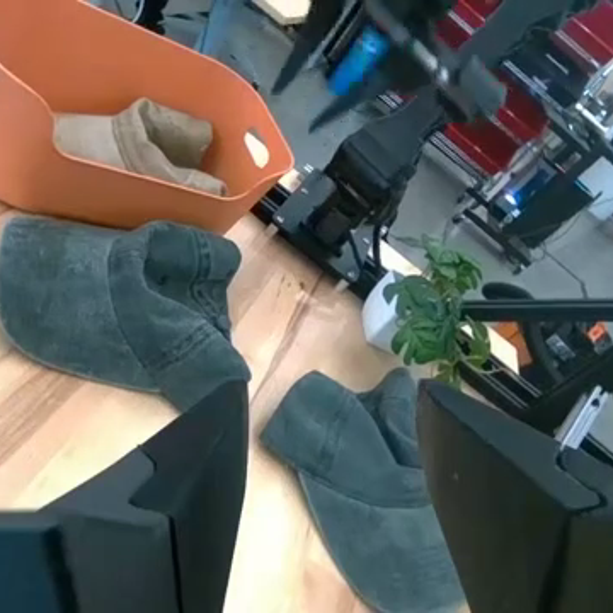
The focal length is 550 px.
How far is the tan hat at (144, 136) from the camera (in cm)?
56.1
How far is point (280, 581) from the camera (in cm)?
37.4
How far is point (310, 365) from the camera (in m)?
0.55
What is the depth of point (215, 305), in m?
0.48
